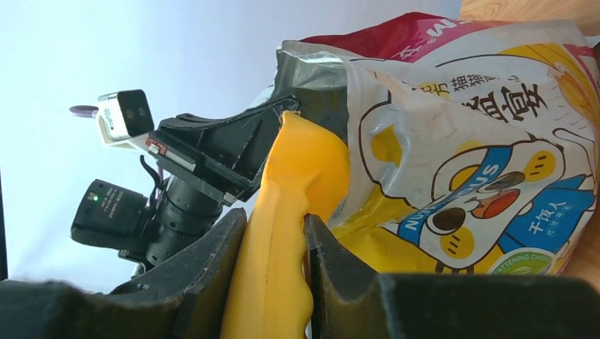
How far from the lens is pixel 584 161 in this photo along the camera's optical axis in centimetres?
23.4

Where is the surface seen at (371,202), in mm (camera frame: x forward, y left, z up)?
(219, -42, -20)

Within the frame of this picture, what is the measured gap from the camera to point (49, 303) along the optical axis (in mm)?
35

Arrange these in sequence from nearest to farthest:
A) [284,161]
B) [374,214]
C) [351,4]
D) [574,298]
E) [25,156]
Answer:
[574,298] < [284,161] < [374,214] < [351,4] < [25,156]

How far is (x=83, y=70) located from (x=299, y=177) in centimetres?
78.5

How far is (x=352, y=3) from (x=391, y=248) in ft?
2.015

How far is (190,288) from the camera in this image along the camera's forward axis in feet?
0.232

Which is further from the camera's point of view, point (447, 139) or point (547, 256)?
point (547, 256)

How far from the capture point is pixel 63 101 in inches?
30.53

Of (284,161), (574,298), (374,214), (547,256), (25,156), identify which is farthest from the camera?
(25,156)

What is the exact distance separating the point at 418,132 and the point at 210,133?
0.590 ft

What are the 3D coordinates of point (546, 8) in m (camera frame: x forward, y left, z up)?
(0.413, -0.274, 0.179)

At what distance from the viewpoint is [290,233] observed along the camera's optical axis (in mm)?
118

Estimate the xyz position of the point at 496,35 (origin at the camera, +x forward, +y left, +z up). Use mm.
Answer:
(279, -148, 101)

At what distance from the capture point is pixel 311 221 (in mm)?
126

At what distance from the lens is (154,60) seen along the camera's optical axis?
2.486 feet

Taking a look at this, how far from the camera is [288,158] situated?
0.170 m

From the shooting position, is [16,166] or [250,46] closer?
[250,46]

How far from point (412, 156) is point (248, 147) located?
0.486ft

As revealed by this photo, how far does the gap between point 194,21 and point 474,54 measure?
24.55 inches

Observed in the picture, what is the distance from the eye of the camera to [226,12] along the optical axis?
736mm

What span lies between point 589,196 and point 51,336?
296 mm

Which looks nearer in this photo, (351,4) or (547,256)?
(547,256)
